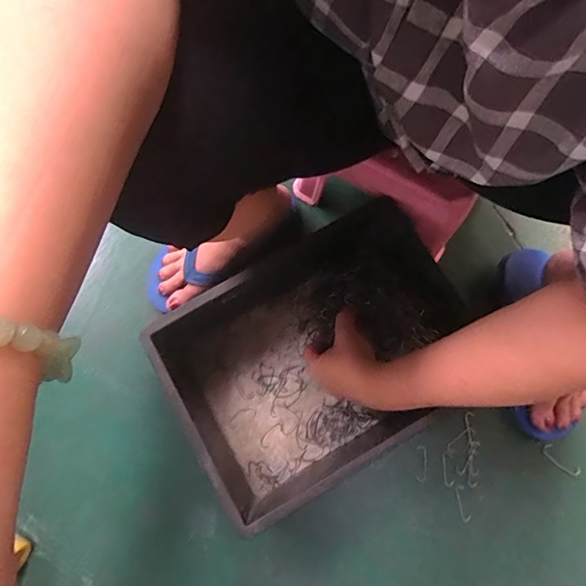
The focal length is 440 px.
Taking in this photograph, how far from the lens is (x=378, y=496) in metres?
0.561

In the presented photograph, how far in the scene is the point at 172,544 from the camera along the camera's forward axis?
20.59 inches

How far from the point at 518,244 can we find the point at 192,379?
50.4cm

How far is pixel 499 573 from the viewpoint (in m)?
0.538

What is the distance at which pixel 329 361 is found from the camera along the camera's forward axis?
0.445 m

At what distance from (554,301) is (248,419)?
1.272 feet

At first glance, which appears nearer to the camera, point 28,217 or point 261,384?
point 28,217

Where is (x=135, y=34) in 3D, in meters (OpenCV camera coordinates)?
(-0.060, -0.098, 0.166)

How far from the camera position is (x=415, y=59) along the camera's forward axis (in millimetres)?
229

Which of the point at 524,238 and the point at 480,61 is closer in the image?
the point at 480,61

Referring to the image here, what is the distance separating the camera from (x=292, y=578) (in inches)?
21.20

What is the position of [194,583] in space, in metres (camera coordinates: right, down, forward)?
(-0.118, 0.346, 0.520)

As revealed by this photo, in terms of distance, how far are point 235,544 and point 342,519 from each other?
0.450 feet

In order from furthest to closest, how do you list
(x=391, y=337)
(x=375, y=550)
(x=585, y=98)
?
(x=375, y=550)
(x=391, y=337)
(x=585, y=98)

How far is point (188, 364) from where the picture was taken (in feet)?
1.891

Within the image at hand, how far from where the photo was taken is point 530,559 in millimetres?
542

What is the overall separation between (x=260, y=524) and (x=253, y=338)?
233 millimetres

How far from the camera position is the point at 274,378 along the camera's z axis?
0.585 meters

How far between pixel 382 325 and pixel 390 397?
116mm

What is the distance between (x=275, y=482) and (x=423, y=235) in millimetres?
362

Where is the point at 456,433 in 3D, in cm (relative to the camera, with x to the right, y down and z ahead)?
(21.3, 18.3, 56.9)

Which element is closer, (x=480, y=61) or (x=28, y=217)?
(x=28, y=217)

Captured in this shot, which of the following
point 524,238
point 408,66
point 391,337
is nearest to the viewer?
point 408,66
